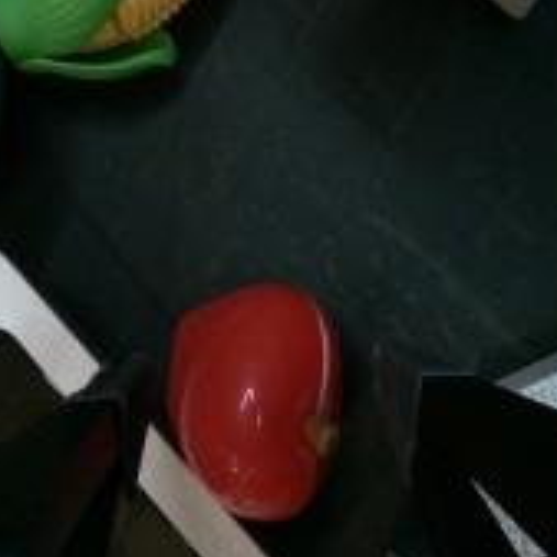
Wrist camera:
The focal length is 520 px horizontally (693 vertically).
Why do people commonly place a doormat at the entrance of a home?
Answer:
It allows people to wipe dirt and moisture from their shoes before entering.
Tell me the distance from the viewpoint to point (486, 34). Use inches. Format: JSON
Answer:
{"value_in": 6.4}
how much farther is point (235, 24) compared to point (278, 397)
Use inches. Format: JSON
Answer:
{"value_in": 1.7}
Need depth of the red apple at (262, 397) from the camera. Use inches. Format: JSON
Answer:
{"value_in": 5.1}
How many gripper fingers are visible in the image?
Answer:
Two.
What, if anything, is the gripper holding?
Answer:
Nothing appears to be held.
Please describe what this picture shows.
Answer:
A glossy red object resembling a toy fruit or vegetable lies on a dark surface between the dark fingers of a gripper, with part of a green and yellow toy resembling corn in the upper left corner.
